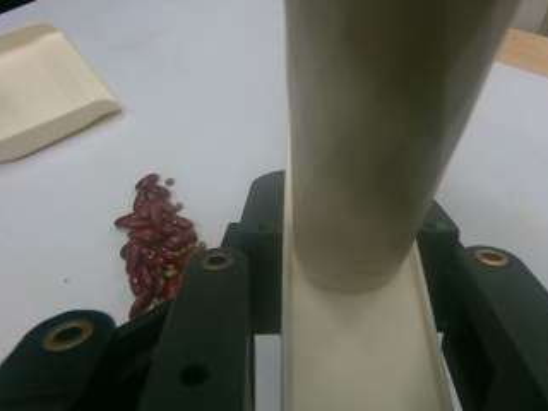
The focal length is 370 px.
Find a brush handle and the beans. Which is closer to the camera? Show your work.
Brush handle: pixel (389, 129), depth ≈ 5.1 cm
Beans: pixel (153, 249), depth ≈ 19.4 cm
Comparison: 5.1 < 19.4
Closer to the camera: brush handle
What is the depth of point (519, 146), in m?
0.229
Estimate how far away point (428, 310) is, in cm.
7.3
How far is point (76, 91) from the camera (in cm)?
30.2
